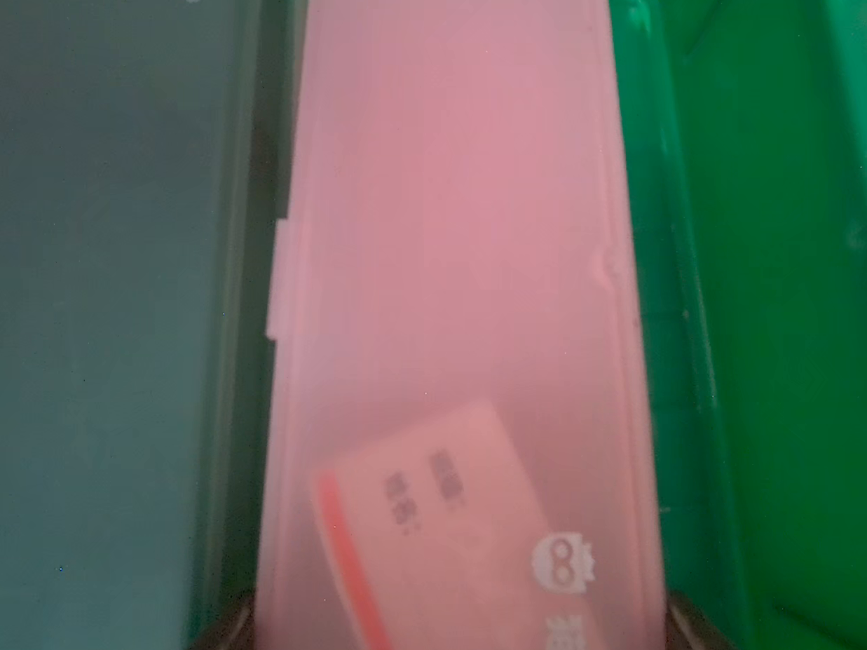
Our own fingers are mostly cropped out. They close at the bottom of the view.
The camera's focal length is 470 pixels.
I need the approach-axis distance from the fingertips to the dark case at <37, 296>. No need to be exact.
Close to 0.03 m.
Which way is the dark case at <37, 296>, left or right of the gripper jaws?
Left, as far as I can tell.
